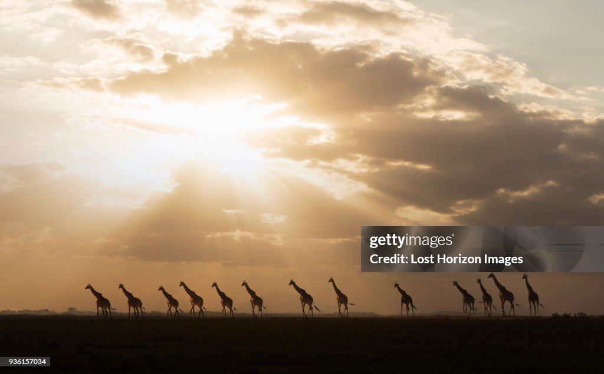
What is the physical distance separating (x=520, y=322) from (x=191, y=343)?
118 feet

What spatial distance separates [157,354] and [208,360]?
4.10 metres

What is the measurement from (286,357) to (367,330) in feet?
60.6

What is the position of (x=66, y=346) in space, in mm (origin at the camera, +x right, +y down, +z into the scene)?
(-15485, 10530, 43906)

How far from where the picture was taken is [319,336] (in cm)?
5125

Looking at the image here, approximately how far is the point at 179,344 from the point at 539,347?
2432 cm

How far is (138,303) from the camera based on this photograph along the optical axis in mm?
79812

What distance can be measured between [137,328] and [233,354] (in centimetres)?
2200

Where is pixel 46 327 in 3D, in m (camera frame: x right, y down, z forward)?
(-23.43, 12.95, 61.22)

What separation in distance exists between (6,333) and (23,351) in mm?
15344

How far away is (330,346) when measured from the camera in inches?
1773

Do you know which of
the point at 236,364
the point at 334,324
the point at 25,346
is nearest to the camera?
the point at 236,364

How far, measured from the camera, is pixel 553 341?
47656 millimetres

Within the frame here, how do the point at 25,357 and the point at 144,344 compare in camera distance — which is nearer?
the point at 25,357

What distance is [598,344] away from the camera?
46.2 m

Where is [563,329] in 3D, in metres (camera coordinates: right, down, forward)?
(22.38, 12.21, 57.03)

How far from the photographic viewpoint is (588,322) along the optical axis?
65938 mm

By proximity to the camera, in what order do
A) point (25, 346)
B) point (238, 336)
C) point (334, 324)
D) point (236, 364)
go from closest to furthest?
point (236, 364) < point (25, 346) < point (238, 336) < point (334, 324)

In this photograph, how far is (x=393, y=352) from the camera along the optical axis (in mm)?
41781

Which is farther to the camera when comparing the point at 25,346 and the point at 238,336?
the point at 238,336

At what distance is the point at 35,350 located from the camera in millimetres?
41156

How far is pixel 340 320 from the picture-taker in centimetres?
7775
